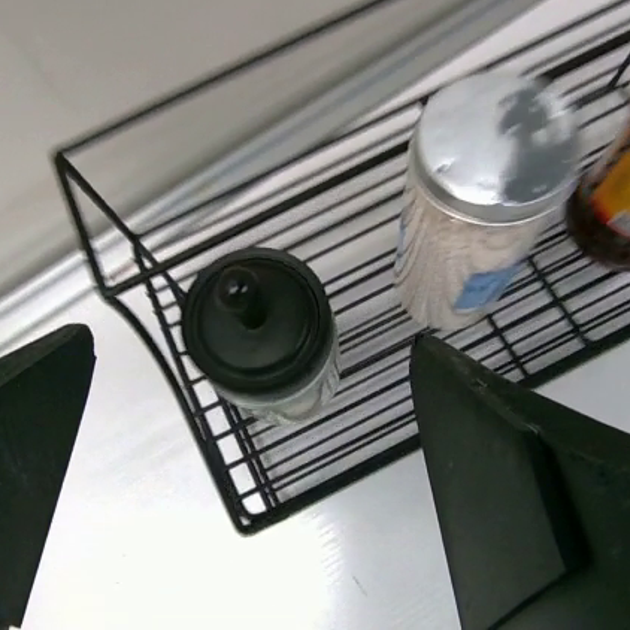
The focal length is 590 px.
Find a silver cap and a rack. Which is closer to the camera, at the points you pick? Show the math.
Silver cap: at (496, 145), depth ≈ 20.4 cm
Rack: at (342, 220), depth ≈ 51.9 cm
Compare the depths: 20.4 < 51.9
Closer: silver cap
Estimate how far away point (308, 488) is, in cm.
44.0
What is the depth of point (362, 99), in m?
0.57
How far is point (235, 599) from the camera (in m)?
0.43
